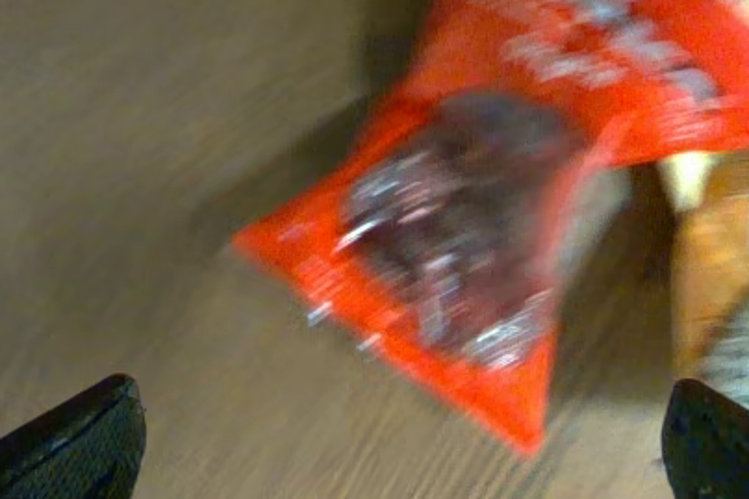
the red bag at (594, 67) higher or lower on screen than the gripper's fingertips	higher
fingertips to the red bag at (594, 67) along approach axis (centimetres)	9.8
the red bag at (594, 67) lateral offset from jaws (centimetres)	5.4 to the right
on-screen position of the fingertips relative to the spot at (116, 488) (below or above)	above
